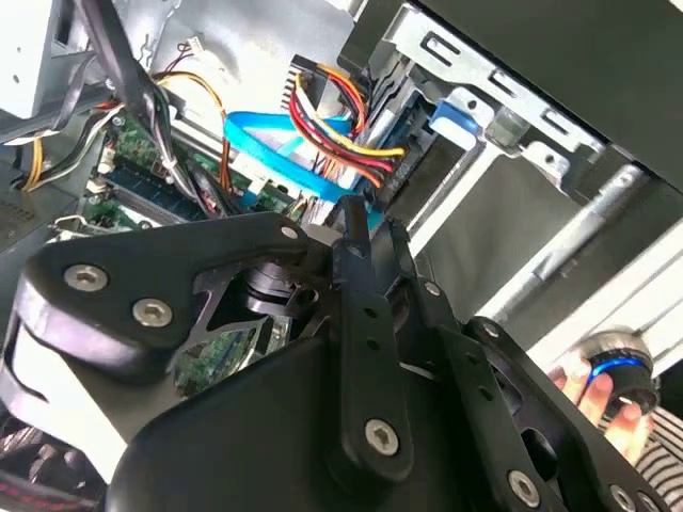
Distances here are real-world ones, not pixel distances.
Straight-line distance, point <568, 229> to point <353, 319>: 4.4 inches.
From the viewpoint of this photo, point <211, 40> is 11.2 inches away.
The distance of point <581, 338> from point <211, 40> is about 15.8 inches.
